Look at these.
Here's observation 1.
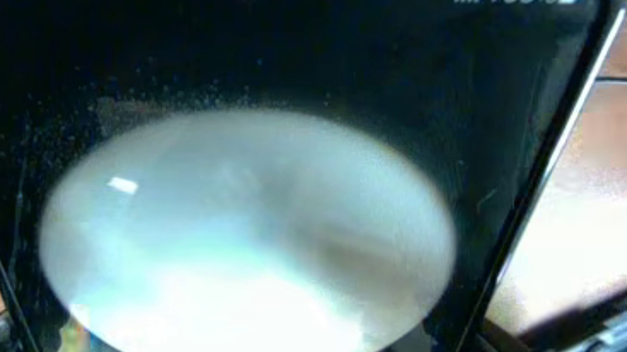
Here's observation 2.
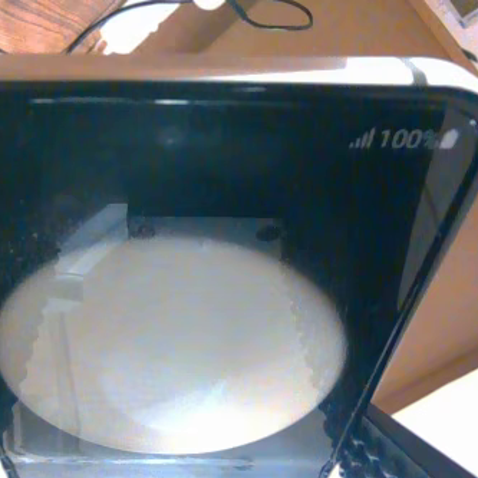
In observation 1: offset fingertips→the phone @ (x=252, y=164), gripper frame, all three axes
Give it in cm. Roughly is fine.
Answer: 0 cm to the right / 4 cm up / 1 cm back
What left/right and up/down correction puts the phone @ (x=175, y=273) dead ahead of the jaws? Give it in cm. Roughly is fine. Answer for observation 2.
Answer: 0 cm to the right / 4 cm up
